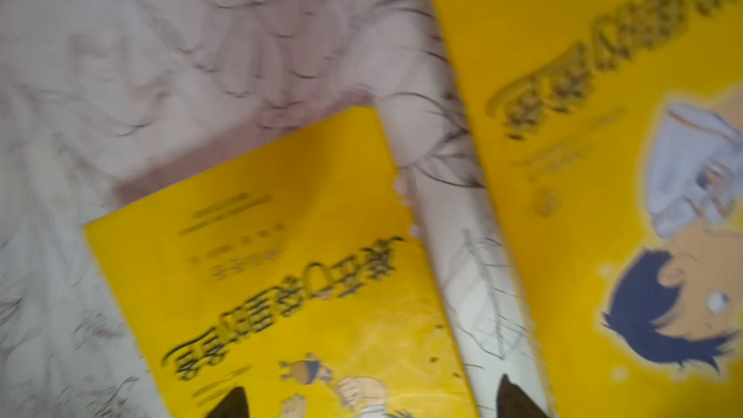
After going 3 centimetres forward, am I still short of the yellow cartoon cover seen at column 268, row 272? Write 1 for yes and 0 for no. 1
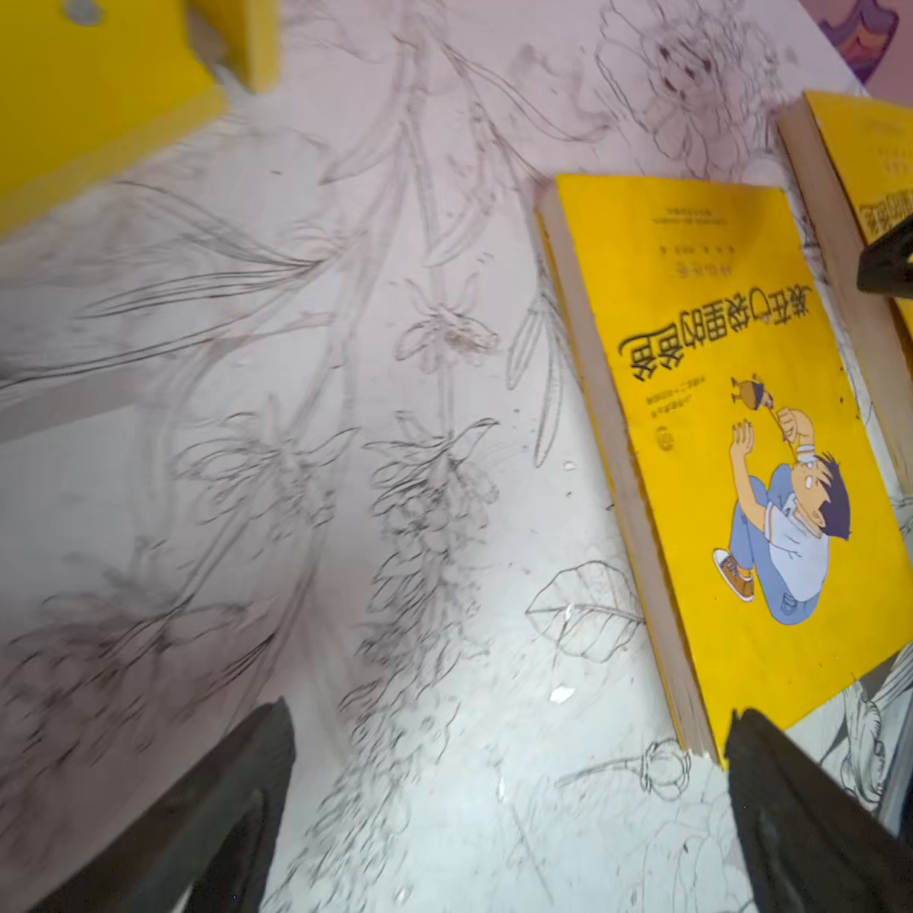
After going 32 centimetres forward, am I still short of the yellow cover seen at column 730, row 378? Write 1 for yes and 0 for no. 0
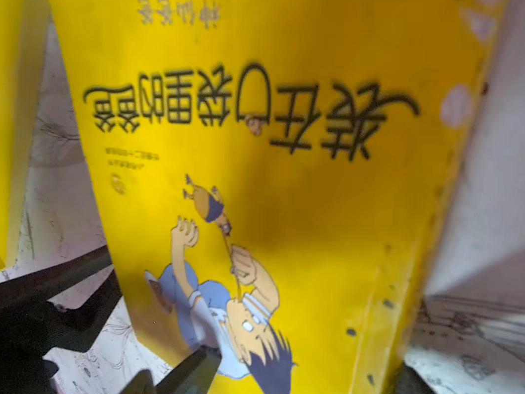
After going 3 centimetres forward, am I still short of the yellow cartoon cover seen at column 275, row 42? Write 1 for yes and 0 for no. 0
